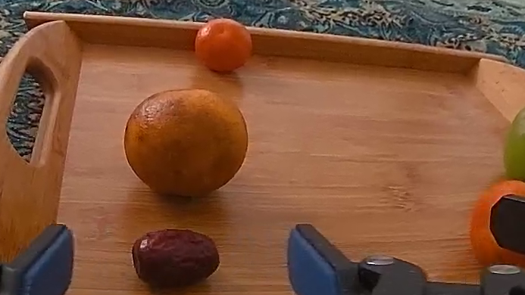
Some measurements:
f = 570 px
Hey, the place where the dark red date at (173,259) is: how would the tiny tangerine at (223,45) have to move to get there, in the camera's left/right, up/down and forward/back? Answer in cm. left: 2.9, down: 9.0, back: 15.6
Does sliding the dark red date across to the wooden tray at (347,144) bring it closer to the camera or take it farther from the camera? farther
Which horizontal direction does the wooden tray at (347,144) take toward the dark red date in this image, right or left? left
Assess: is the tiny tangerine narrow enough for a finger spread of 2 cm? no
Looking at the gripper camera image, is the dark red date wider than 1 cm? yes
Up or down in the image: which way must the dark red date move to reach the wooden tray at (347,144)? up
